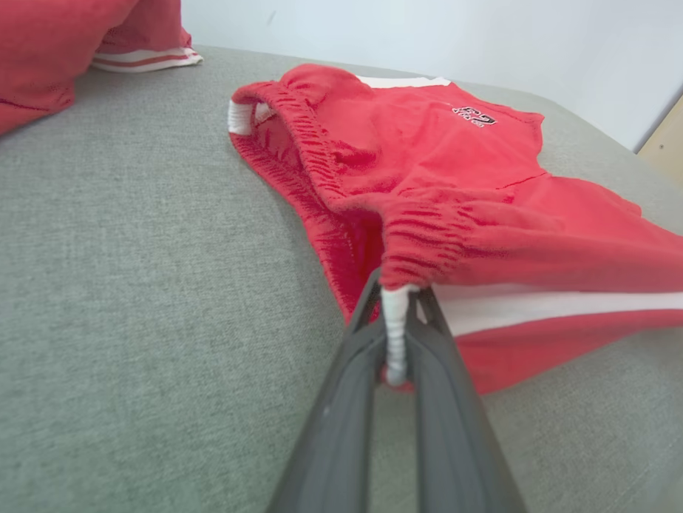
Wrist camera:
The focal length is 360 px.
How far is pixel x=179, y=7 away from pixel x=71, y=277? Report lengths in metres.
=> The distance is about 0.197 metres.
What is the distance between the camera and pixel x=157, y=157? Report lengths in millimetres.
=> The camera is 209 millimetres from pixel x=157, y=157.
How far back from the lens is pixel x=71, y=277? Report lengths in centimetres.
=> The camera is 15.2 centimetres from pixel x=71, y=277.
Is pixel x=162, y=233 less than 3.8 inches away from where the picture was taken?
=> no
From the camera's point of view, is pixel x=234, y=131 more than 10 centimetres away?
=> yes
